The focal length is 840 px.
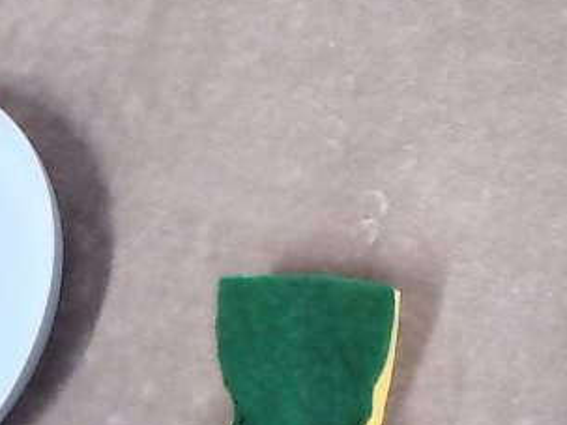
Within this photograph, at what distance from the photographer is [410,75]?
34.9 cm

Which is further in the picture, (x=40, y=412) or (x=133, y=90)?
(x=133, y=90)

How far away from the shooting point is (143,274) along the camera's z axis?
1.175 feet

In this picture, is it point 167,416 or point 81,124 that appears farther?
point 81,124

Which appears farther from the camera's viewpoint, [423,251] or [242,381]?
[423,251]

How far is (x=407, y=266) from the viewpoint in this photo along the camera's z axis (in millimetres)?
320

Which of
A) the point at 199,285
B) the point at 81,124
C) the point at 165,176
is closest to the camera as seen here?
the point at 199,285

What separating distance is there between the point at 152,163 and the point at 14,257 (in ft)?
0.238

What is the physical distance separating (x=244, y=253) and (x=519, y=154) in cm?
11.6

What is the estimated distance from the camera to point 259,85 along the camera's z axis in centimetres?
37.2

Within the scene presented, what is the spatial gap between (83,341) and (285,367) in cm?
10.9

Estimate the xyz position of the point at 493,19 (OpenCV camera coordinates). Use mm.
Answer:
(85, -78, 345)

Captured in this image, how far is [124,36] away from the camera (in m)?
0.405

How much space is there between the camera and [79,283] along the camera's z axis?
1.204 ft

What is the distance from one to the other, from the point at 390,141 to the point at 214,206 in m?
0.079

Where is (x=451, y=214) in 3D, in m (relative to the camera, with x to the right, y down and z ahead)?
(0.065, 0.001, 0.322)

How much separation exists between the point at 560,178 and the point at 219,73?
15.6cm

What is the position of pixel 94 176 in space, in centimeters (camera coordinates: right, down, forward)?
(-8.4, -1.5, 38.4)

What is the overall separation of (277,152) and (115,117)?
0.272ft

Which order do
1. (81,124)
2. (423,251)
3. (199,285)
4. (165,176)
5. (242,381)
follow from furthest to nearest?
(81,124) → (165,176) → (199,285) → (423,251) → (242,381)

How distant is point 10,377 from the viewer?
0.352 m

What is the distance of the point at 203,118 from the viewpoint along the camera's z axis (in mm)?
375

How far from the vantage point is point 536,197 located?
313 mm
